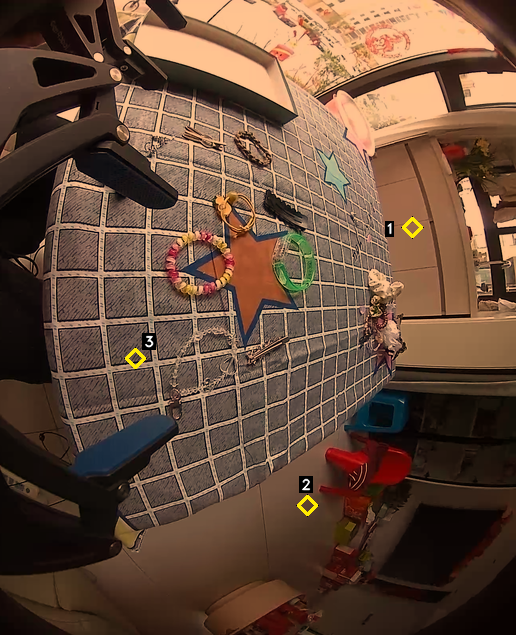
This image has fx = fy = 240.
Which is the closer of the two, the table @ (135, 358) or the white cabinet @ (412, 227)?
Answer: the table
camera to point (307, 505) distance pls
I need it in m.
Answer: 1.266m
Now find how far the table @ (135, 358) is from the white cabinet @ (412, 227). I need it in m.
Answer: 1.581m
